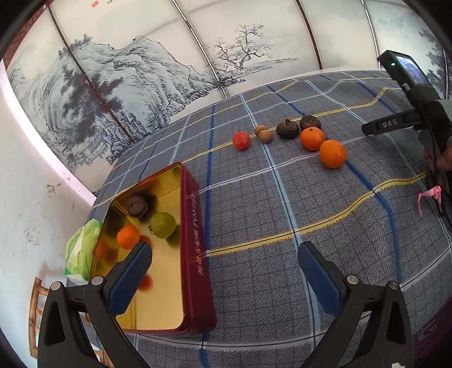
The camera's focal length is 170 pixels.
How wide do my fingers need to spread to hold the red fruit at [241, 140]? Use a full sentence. In reality, the red fruit at [241, 140] is 3.1 cm wide.
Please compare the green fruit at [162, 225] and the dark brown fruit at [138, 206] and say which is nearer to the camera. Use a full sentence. When the green fruit at [162, 225] and the dark brown fruit at [138, 206] are compared by distance to the camera, the closer is the green fruit.
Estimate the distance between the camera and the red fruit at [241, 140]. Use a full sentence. From the lens, the red fruit at [241, 140] is about 28.7 cm away.
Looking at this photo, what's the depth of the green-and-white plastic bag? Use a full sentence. The picture puts the green-and-white plastic bag at a depth of 21.3 cm.
